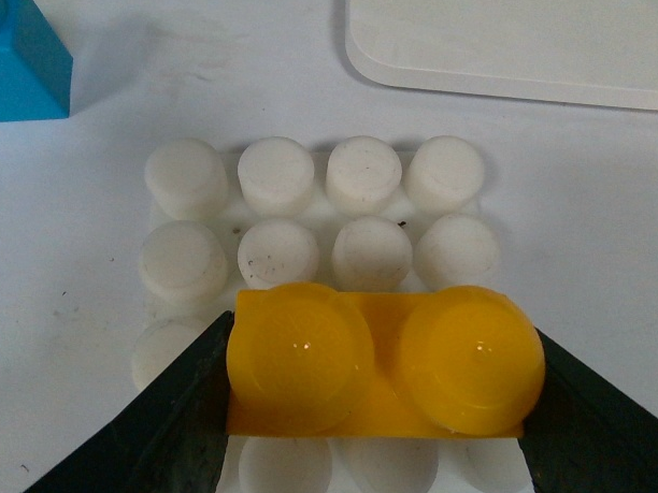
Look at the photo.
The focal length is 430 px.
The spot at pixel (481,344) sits 7.5 cm from the camera.
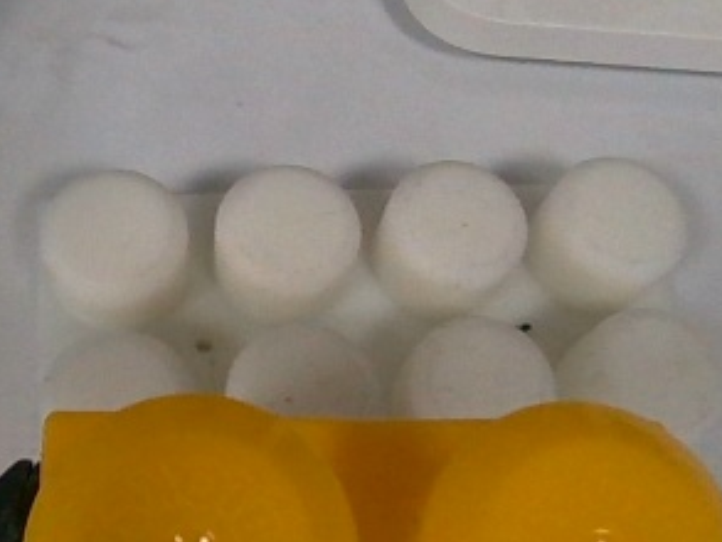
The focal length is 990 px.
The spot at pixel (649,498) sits 7.9 cm from the camera.
